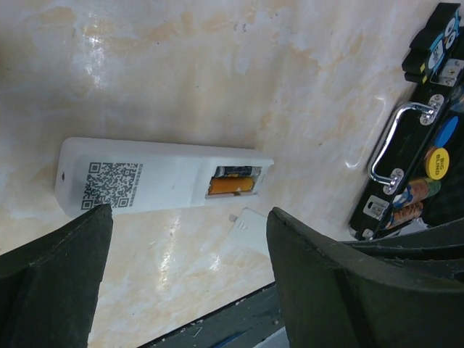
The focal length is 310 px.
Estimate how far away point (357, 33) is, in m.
0.257
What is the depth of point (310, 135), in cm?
28.6
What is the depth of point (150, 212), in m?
0.208
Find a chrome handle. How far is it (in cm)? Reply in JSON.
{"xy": [391, 181], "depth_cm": 39.7}
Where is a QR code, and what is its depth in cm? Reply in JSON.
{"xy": [112, 181], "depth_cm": 15.2}
